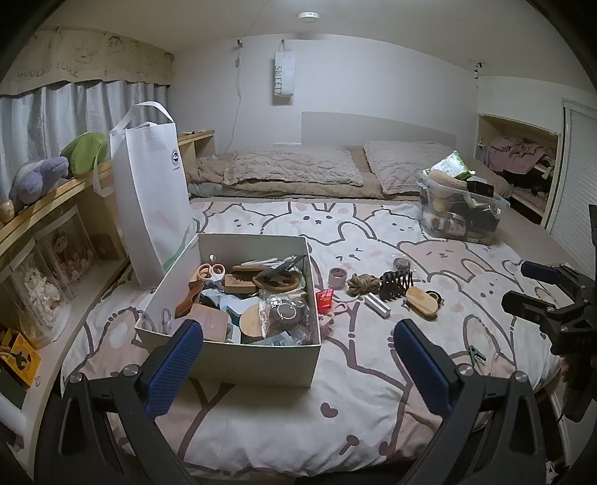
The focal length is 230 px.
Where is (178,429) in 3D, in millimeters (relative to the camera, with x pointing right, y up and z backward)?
(-174, -256, -232)

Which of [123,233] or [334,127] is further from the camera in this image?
[334,127]

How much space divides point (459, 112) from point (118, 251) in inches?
83.87

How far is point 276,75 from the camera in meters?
1.004

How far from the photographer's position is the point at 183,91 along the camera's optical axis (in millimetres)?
1081

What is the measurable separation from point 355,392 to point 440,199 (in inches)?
28.97

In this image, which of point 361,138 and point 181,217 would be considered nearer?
point 181,217

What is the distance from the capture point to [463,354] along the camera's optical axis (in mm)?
340

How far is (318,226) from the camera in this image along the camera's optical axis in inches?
32.03

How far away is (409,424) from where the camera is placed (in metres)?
0.250

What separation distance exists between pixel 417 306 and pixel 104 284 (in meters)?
0.782

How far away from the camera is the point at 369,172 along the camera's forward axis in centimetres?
117.2

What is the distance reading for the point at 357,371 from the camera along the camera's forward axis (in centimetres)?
34.8

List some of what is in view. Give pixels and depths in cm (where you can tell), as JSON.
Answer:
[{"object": "wooden shelf", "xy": [45, 209]}, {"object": "red packet", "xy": [324, 299], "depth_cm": 47.5}, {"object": "white box", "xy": [239, 358], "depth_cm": 27.6}, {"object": "white tote bag", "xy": [149, 202], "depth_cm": 41.9}]

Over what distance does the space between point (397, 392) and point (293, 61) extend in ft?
4.906

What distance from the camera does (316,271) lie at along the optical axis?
0.607 m

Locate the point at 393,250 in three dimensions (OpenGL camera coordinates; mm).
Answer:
(307, 19, -682)

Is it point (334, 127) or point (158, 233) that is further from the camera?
point (334, 127)
